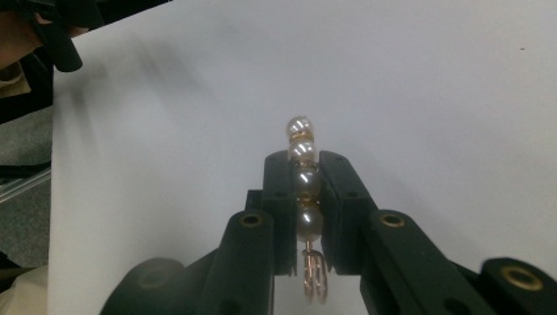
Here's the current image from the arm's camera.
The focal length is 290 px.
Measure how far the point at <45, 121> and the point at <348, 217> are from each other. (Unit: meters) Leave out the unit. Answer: 1.786
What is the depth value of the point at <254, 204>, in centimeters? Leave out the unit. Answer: 8.3
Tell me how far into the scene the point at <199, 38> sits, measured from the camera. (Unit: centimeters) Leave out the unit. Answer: 33.0
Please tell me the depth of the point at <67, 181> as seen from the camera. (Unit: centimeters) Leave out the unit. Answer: 23.4
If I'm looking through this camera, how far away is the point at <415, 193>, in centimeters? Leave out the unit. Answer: 17.9
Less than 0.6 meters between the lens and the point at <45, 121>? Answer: No.
